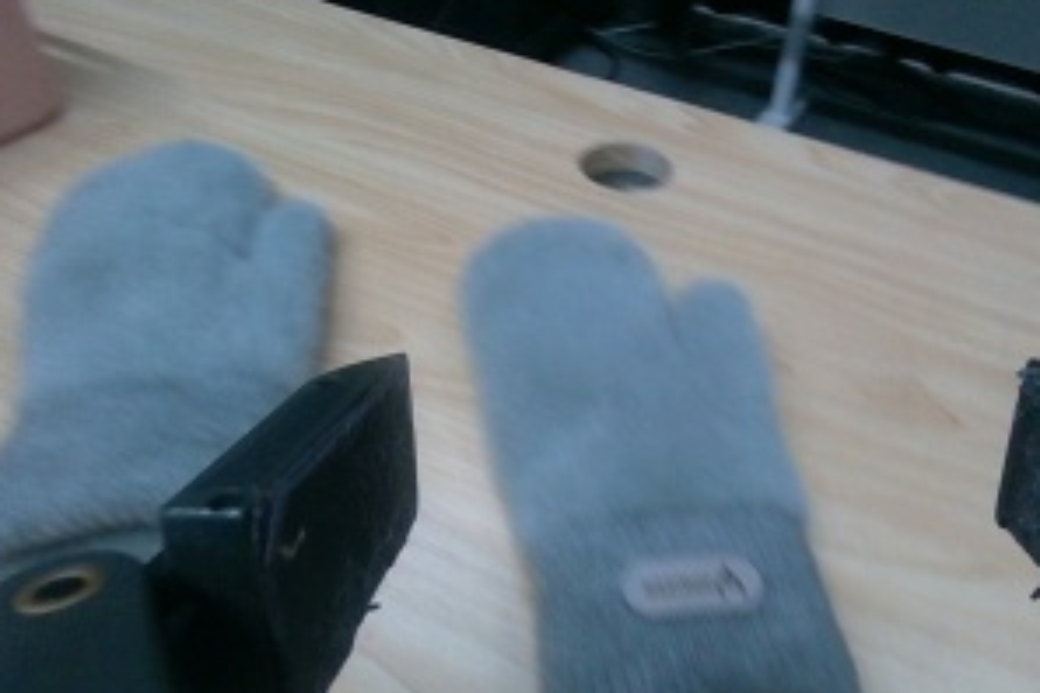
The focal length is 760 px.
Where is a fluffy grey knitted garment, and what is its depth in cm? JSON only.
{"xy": [691, 645], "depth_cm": 18.9}
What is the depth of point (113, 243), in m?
0.27
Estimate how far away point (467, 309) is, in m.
0.28
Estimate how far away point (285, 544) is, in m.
0.07
